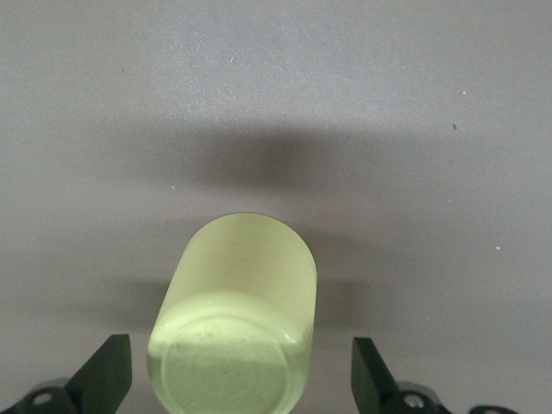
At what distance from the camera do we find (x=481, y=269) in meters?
0.203

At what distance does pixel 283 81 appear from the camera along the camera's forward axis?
18.6 centimetres

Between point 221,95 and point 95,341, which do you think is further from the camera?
point 95,341

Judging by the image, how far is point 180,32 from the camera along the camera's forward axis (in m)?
0.182

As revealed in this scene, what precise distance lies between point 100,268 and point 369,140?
0.162 m

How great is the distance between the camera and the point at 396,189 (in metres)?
0.196

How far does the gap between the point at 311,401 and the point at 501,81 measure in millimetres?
202

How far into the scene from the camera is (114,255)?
207 millimetres

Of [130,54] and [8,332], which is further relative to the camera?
[8,332]

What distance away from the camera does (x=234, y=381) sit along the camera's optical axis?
127 millimetres

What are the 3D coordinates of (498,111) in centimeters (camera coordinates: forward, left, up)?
(18.7, -11.0, 4.7)

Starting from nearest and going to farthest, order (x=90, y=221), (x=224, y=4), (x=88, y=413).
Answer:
(x=88, y=413) < (x=224, y=4) < (x=90, y=221)

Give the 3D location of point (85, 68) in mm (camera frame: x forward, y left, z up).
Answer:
(187, 96, 70)

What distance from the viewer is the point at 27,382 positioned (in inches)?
8.83

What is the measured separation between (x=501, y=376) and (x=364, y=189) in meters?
0.137

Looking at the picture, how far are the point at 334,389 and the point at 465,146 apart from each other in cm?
15.4

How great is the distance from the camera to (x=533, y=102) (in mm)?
186

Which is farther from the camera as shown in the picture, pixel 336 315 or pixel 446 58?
pixel 336 315

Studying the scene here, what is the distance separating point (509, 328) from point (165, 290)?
7.64 inches

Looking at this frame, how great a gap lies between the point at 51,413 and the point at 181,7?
0.568 ft

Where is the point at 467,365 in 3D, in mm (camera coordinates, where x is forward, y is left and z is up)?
(215, -110, -91)

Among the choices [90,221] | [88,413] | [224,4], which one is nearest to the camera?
[88,413]

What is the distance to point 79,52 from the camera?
7.30 inches
